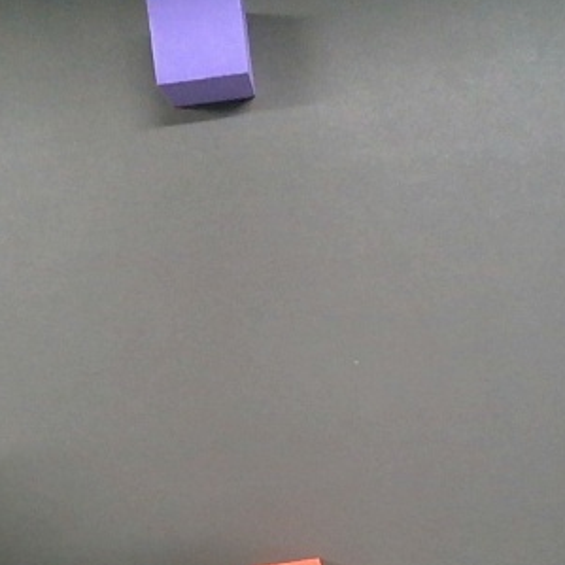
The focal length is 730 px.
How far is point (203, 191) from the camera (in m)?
0.543
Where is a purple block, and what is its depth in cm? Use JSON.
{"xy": [197, 21], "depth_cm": 47.2}
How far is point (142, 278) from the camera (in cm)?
55.3
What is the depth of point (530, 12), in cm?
51.6
